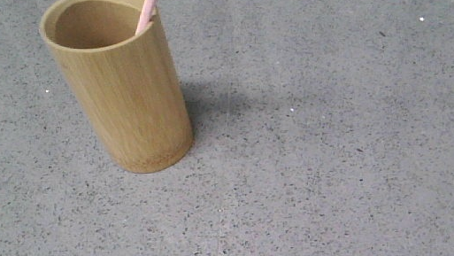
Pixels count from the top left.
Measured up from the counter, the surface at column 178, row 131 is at 3.4 centimetres.
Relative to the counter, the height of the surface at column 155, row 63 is 10.6 centimetres.
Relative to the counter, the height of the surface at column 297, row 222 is 0.0 centimetres.
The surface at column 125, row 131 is 5.7 centimetres above the counter.
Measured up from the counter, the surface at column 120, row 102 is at 8.7 centimetres.
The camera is 29.9 centimetres above the counter.
